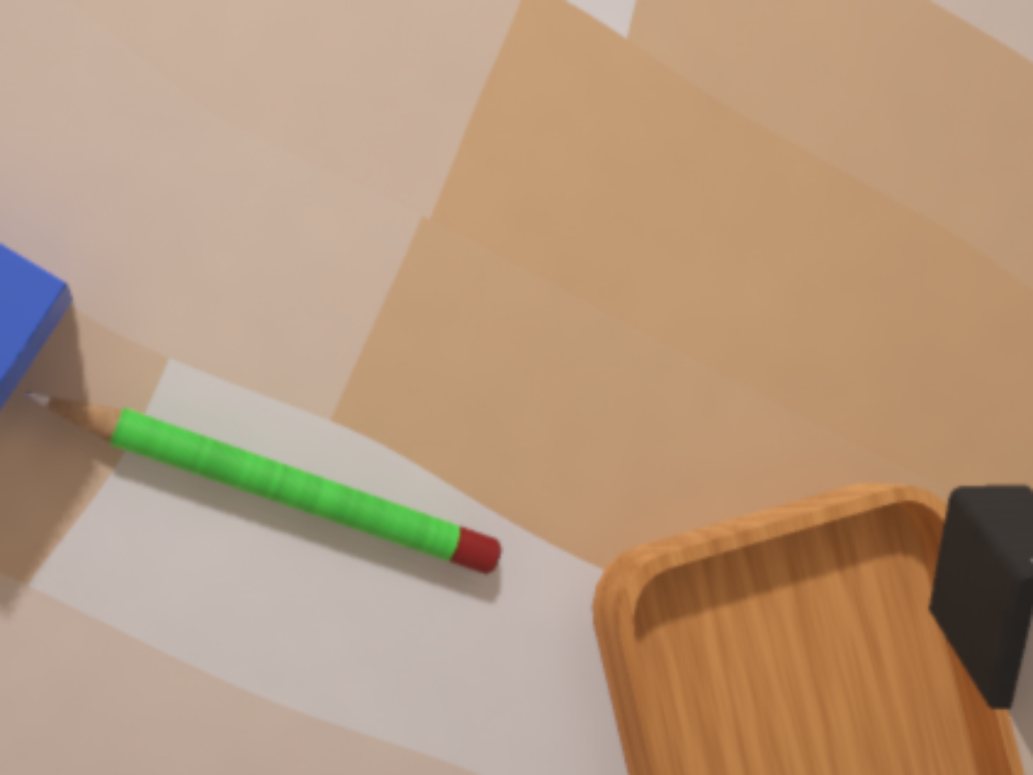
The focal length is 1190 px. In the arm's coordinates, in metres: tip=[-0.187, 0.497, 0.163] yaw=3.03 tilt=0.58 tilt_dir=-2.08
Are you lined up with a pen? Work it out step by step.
Pen: pixel (280, 482)
Going straight down, the gripper lands at: (274, 492)
Gap right in the picture ≈ 0.001 m
Gap up in the picture ≈ 0.002 m
Picture right, in the arm's axes = (cos(yaw), sin(yaw)) = (cos(3.03), sin(3.03)) = (-0.994, 0.111)
Picture up, in the arm's axes = (-sin(yaw), cos(yaw)) = (-0.111, -0.994)
Move = gap right · picture right + gap up · picture up = 0.001 · (-0.994, 0.111) + 0.002 · (-0.111, -0.994) = (-0.001, -0.002) m
Target = tip + move = (-0.187, 0.497) + (-0.001, -0.002) = (-0.188, 0.495) m
Distance to move = √((-0.001)² + (-0.002)²) = 0.002 m
Lined up (within 0.02 m)? 0.002 < 0.02, so yes
